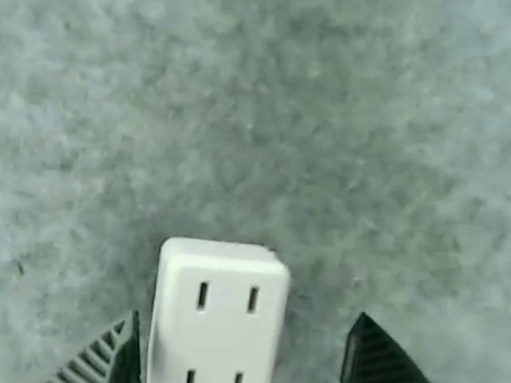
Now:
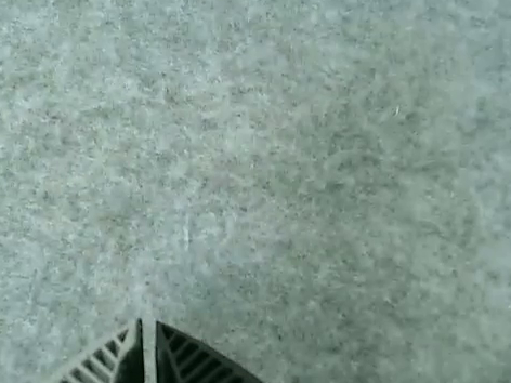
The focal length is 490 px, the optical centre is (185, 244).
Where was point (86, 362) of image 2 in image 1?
on the gripper
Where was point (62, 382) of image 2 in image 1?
on the gripper
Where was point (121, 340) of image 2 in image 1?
on the gripper
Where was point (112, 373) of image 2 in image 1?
on the gripper
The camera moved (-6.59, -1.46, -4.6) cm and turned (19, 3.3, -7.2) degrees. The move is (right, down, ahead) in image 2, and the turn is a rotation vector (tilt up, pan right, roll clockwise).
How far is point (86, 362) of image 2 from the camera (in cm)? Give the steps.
In image 1: it moves with the camera, so can't triangulate
Estimated depth ≈ 10.4 cm
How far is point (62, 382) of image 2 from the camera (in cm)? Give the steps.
In image 1: it moves with the camera, so can't triangulate
Estimated depth ≈ 9.7 cm
